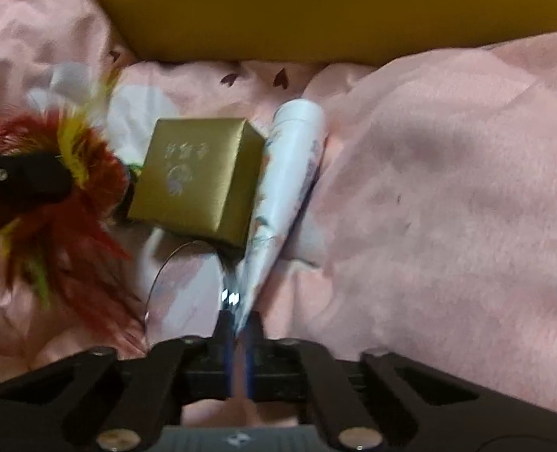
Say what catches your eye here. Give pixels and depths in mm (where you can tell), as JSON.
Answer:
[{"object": "small gold box", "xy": [198, 178], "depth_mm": 195}, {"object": "white tube", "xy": [286, 189], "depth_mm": 176}, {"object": "thin wire ring", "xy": [165, 271]}, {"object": "pink quilt", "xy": [495, 211], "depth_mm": 103}]

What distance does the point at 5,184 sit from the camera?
137 mm

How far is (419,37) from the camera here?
0.592ft

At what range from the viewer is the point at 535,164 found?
95mm

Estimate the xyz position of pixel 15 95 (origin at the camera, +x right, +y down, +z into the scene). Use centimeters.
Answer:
(-17.9, -9.1, 23.0)

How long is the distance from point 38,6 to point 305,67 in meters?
0.20

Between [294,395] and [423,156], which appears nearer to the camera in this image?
[294,395]

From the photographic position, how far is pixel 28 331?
21.2 cm

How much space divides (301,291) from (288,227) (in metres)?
0.03

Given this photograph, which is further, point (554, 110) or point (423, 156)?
point (423, 156)

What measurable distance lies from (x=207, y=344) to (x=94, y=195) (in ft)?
0.45

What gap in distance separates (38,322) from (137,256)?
0.253 ft

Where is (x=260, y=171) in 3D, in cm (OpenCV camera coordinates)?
(-0.9, -2.6, 19.5)

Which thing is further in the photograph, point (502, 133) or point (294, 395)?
point (502, 133)

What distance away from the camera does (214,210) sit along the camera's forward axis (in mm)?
189

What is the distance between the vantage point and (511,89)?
126mm

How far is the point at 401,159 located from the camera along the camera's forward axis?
0.14m

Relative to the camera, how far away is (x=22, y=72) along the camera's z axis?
0.23 metres
